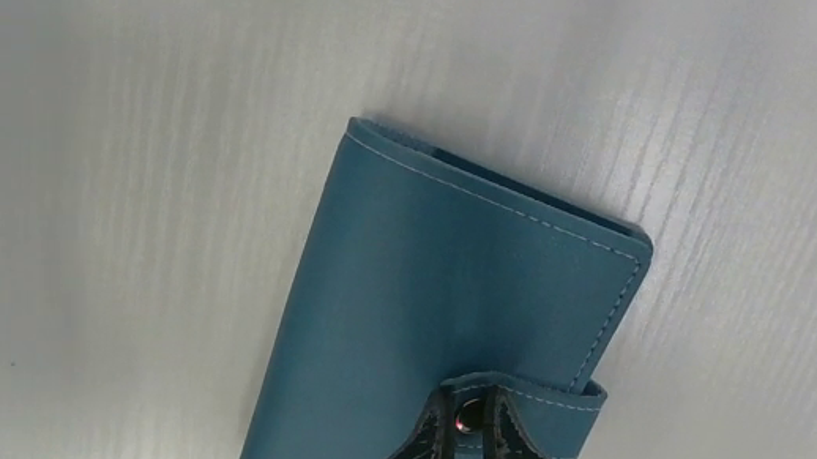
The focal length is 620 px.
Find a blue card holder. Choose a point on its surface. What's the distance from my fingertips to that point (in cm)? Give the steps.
Where the fingertips would meet: at (474, 404), depth: about 14.9 cm
Blue card holder: at (447, 272), depth: about 14.4 cm
Forward = object depth - fingertip depth = 14.4 - 14.9 = -0.5 cm
Right of the fingertips: about -0.6 cm
Down from the fingertips: about -3.1 cm
Total distance = sqrt(forward^2 + right^2 + down^2) = sqrt((-0.5)^2 + (-0.6)^2 + (-3.1)^2) = 3.2 cm
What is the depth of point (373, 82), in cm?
14.0
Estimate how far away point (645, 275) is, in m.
0.16
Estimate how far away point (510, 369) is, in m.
0.15
